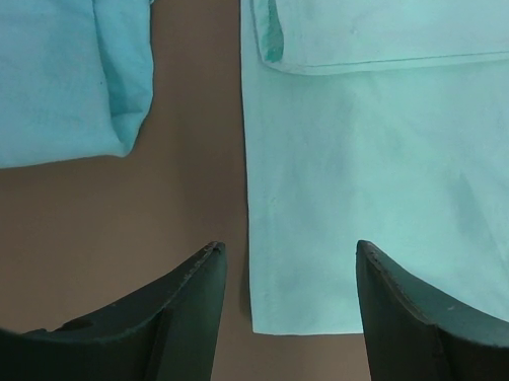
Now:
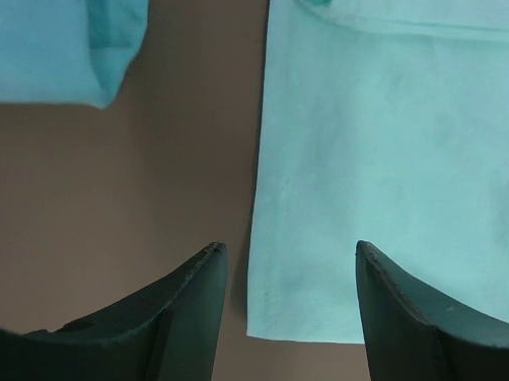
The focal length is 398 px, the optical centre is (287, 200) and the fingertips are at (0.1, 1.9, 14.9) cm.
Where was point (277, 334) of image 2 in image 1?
[279, 329]
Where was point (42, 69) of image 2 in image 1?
[78, 133]
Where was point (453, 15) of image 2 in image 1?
[384, 52]
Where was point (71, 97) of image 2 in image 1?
[100, 151]
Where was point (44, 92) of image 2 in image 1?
[80, 149]
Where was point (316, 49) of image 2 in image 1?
[280, 94]
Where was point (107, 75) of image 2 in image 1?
[125, 133]
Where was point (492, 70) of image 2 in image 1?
[427, 89]
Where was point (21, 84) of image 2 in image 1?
[65, 146]
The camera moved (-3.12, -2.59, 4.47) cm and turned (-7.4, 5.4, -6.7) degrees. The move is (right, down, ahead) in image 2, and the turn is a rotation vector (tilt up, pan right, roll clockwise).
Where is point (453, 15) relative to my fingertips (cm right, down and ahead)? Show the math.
Same point in image 1: (384, 52)
Lens distortion: small
With the camera's turn undone = (384, 52) rotated by (7.4, -5.4, 6.7) degrees = (370, 5)
Parallax in x = 370 − 453 = -83 px
Pixels from centre = 370 − 287 = 83 px
Depth = (focal length × move right − pixels from centre × move ahead) ÷ parallax = (398 × (-3.12) − 83 × 4.47) ÷ (-83) = (-1241.76 − 371.01) ÷ (-83) = -1612.77 ÷ (-83) = 19.4 cm
Right of the camera = (x − centre x) × depth ÷ focal length = (453 − 287) × 19.4 ÷ 398 = 8.1 cm
Down from the camera = (y − centre y) × depth ÷ focal length = (15 − 200) × 19.4 ÷ 398 = -9.0 cm
From the fingertips = (right, down, depth) − fingertips = (8.1, -9.0, 19.4) − (0.1, 1.9, 14.9) = (8.0, -10.9, 4.5) cm
Between the fingers? no
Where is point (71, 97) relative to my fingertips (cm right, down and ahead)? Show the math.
Same point in image 1: (100, 151)
Lens distortion: small
With the camera's turn undone = (100, 151) rotated by (7.4, -5.4, 6.7) degrees = (56, 68)
Parallax in y = 68 − 97 = -29 px
Pixels from centre = 68 − 200 = -132 px
Depth = (focal length × move down − pixels from centre × move ahead) ÷ parallax = (398 × (-2.59) − (-132) × 4.47) ÷ (-29) = (-1030.82 − (-590.04)) ÷ (-29) = -440.78 ÷ (-29) = 15.2 cm
Right of the camera = (x − centre x) × depth ÷ focal length = (71 − 287) × 15.2 ÷ 398 = -8.2 cm
Down from the camera = (y − centre y) × depth ÷ focal length = (97 − 200) × 15.2 ÷ 398 = -3.9 cm
From the fingertips = (right, down, depth) − fingertips = (-8.2, -3.9, 15.2) − (0.1, 1.9, 14.9) = (-8.3, -5.8, 0.3) cm
Between the fingers? no
